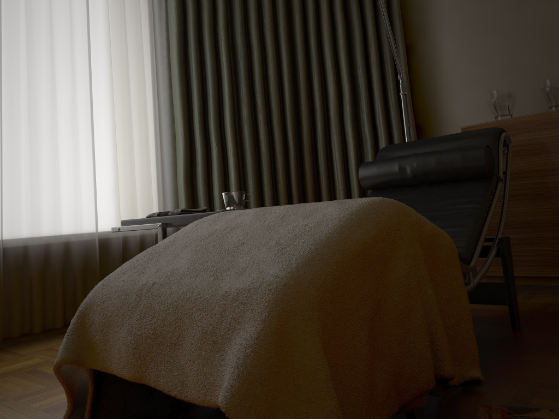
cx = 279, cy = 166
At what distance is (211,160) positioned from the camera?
294cm

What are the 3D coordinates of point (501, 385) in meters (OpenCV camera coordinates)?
(0.58, 0.57, 1.26)

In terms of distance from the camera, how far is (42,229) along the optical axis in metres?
2.32

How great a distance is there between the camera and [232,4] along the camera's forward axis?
306 cm

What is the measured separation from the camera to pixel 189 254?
111 centimetres

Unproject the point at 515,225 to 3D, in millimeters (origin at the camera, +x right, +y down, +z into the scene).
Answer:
(1210, 303, 2477)

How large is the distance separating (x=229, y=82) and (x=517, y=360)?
213 cm

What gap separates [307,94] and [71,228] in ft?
5.19

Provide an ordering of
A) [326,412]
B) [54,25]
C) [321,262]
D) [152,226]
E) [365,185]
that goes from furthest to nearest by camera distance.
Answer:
1. [54,25]
2. [365,185]
3. [152,226]
4. [321,262]
5. [326,412]

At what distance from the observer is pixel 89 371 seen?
109 cm

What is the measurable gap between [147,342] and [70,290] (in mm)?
1691

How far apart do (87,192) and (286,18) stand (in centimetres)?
161

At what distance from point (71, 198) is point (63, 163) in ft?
0.59

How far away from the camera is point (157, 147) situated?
291cm

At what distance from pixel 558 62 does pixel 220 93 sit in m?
1.99

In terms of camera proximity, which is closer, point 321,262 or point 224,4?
point 321,262

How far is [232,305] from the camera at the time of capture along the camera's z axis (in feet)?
2.76

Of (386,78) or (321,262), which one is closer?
(321,262)

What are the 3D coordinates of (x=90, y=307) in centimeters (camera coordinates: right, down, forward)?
(-43, 32, 110)

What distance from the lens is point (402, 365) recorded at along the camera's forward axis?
102 centimetres

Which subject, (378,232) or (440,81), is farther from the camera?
(440,81)

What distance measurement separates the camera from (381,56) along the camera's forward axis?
3163mm

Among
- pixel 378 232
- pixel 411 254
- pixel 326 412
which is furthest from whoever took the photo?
pixel 411 254
